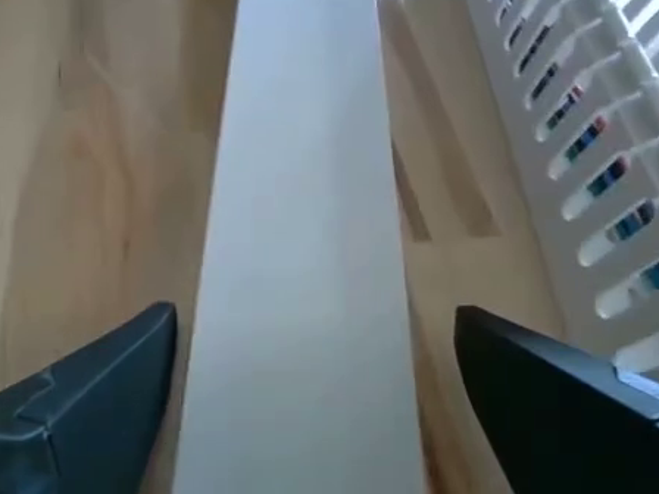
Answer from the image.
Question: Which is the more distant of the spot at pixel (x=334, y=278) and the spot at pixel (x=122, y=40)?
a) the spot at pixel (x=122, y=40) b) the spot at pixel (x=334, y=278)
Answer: a

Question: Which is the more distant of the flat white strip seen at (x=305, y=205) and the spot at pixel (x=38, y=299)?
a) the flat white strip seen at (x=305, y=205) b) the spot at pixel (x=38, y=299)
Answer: a

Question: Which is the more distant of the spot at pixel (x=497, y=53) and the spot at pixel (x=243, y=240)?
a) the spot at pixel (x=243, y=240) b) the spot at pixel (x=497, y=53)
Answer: b

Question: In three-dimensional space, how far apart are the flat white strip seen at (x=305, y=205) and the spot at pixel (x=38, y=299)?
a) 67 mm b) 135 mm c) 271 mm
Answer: a

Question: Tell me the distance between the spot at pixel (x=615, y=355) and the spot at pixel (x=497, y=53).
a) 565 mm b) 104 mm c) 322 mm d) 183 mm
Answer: b

